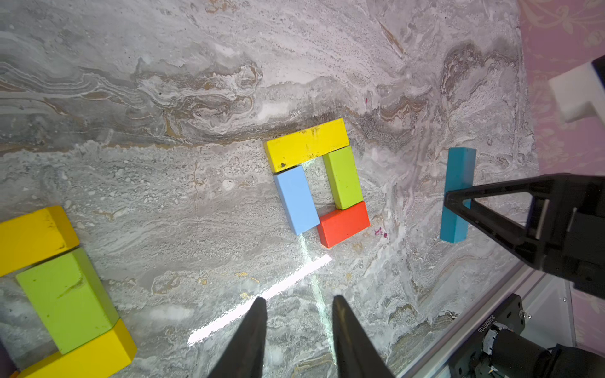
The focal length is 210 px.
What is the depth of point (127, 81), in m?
0.17
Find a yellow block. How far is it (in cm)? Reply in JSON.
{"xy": [290, 150], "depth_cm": 20.7}
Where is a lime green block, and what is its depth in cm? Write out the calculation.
Position in the image: (339, 162)
Edge pixels: (336, 150), (350, 206)
Apparent span = sqrt((350 - 336)**2 + (206 - 150)**2) = 58 px
Real span ~ 6.0 cm
Depth = focal length * real span / apparent span = 210 * 6.0 / 58 = 21.7 cm
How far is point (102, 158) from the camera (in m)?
0.16
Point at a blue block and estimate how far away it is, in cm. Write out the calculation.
Position in the image: (290, 180)
Edge pixels: (287, 170), (307, 230)
Apparent span = sqrt((307 - 287)**2 + (230 - 170)**2) = 63 px
Real span ~ 6.0 cm
Depth = focal length * real span / apparent span = 210 * 6.0 / 63 = 20.0 cm
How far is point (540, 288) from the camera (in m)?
0.44
